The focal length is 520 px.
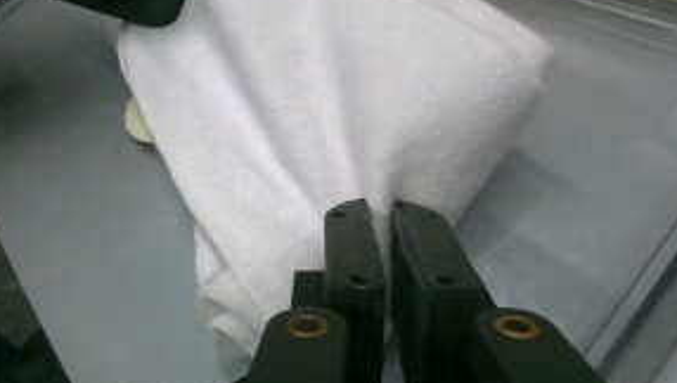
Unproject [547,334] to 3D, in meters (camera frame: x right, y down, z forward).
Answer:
(0.026, 0.018, 0.063)

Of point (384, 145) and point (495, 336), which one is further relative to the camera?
point (384, 145)

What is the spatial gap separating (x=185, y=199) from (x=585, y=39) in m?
0.114

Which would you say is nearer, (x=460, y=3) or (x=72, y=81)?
(x=460, y=3)

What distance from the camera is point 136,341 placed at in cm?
12.9

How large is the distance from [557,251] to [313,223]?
5.5 cm

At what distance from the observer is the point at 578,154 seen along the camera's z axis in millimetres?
124

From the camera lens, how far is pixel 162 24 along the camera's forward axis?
6.08 inches

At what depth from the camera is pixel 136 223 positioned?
0.151 metres

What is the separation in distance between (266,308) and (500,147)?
54 mm

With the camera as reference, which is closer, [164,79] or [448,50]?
[448,50]

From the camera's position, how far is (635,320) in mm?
99

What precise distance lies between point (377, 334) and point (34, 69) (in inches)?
8.11

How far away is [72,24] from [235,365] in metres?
0.188

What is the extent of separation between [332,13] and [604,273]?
80mm

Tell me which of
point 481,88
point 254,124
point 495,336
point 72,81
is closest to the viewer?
point 495,336

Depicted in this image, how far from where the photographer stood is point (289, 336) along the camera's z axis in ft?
0.206

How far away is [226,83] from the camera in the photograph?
0.128 meters

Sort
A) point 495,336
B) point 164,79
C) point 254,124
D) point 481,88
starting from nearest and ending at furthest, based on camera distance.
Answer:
point 495,336, point 481,88, point 254,124, point 164,79

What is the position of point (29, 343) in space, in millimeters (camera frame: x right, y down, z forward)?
(-84, 42, 137)

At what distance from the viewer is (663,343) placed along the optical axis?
3.81 inches

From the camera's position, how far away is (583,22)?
14.5 centimetres

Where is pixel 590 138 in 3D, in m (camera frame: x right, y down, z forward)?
(0.061, -0.013, 0.126)
